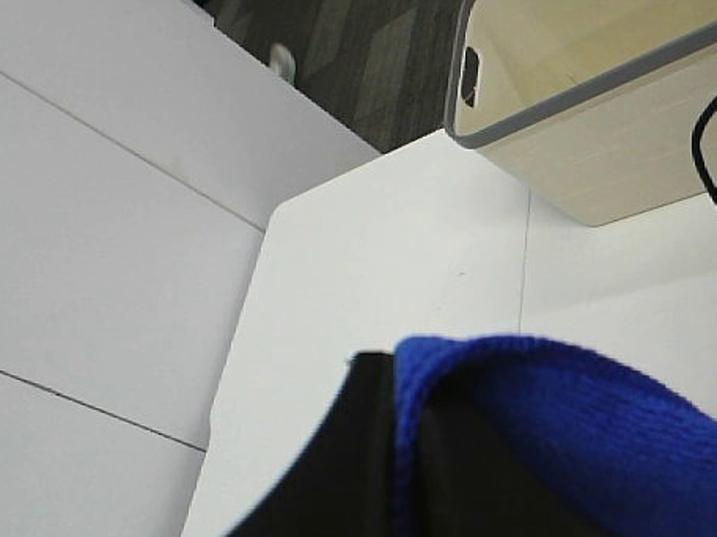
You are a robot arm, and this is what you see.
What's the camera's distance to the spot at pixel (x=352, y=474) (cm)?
About 8.4 centimeters.

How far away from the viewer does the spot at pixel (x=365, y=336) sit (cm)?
About 106.1 centimeters.

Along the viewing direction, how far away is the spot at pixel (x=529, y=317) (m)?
About 0.854 meters.

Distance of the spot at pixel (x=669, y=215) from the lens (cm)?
About 77.4 centimeters.

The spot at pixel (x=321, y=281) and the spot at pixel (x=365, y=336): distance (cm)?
About 17.8 centimeters.

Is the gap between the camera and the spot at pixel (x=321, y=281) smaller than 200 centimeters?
Yes.

